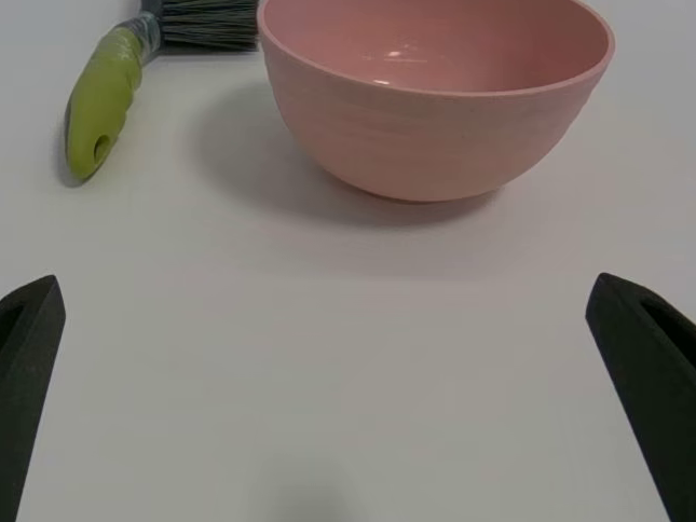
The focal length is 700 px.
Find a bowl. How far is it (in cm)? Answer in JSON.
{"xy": [437, 58], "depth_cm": 36.1}
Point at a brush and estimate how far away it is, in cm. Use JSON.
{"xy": [198, 15], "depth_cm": 42.2}
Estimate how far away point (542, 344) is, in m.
0.256
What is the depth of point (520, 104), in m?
0.246
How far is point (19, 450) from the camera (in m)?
0.097
